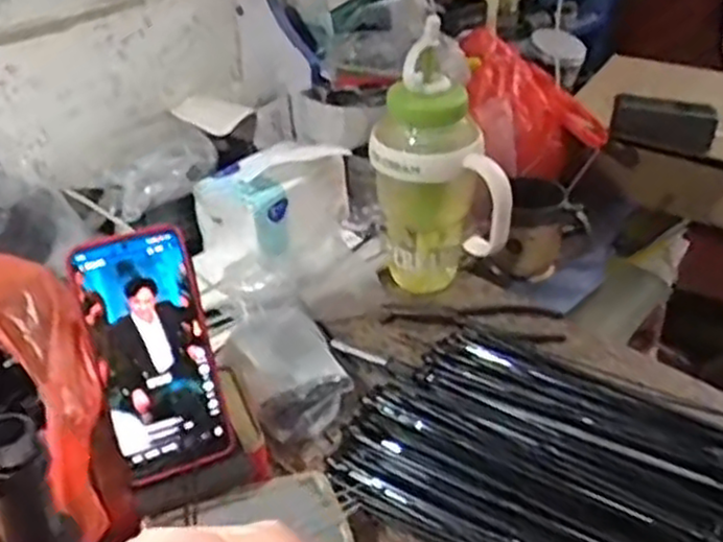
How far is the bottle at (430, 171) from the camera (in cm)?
75.5
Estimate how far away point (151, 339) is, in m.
0.531
